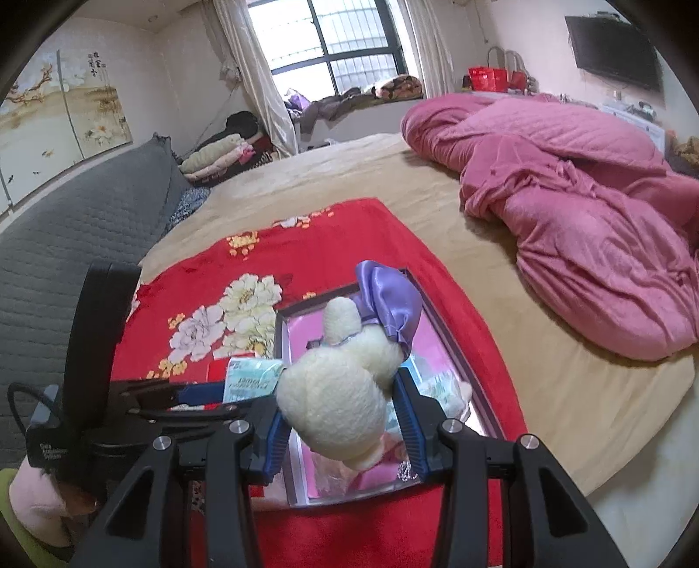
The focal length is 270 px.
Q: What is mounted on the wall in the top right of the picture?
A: A flat-screen TV
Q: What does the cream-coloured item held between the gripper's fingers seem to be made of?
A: It seems to be made of soft, fluffy plush fabric.
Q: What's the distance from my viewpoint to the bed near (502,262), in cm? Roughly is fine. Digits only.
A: 43
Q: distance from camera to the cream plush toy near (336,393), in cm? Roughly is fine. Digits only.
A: 9
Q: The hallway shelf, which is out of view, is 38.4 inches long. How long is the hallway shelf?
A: The hallway shelf is 38.4 inches long.
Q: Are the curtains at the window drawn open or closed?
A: Drawn open
